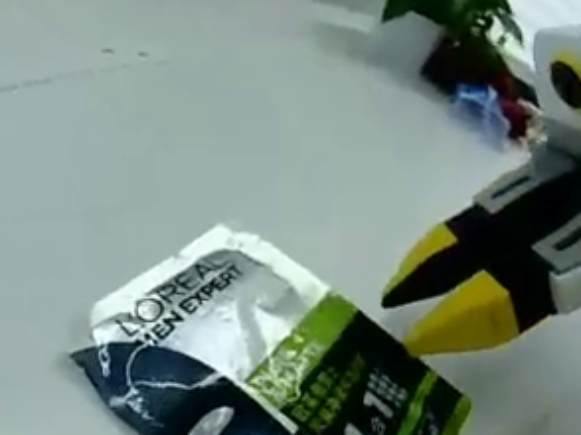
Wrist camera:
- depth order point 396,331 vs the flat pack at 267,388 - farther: point 396,331
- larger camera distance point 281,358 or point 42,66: point 42,66
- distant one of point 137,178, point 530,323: point 137,178
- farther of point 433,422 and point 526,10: point 526,10
